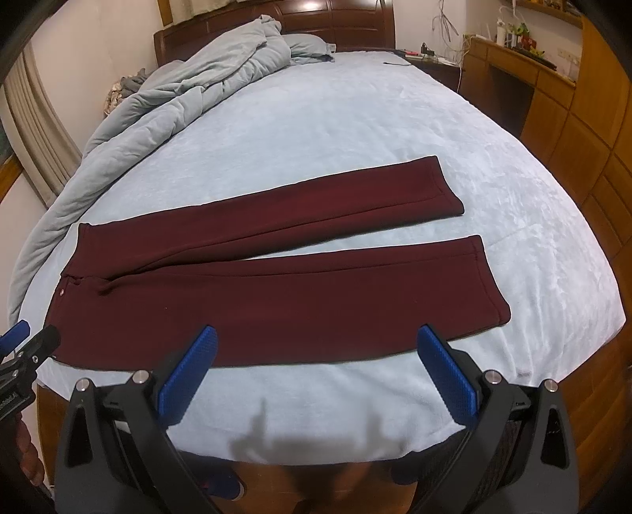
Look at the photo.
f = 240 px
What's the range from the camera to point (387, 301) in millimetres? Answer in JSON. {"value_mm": 271}
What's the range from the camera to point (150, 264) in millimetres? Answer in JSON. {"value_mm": 326}
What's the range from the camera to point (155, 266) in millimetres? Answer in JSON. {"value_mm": 326}
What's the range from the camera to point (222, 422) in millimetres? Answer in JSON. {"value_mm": 214}
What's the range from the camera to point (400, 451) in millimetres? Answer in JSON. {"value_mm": 179}
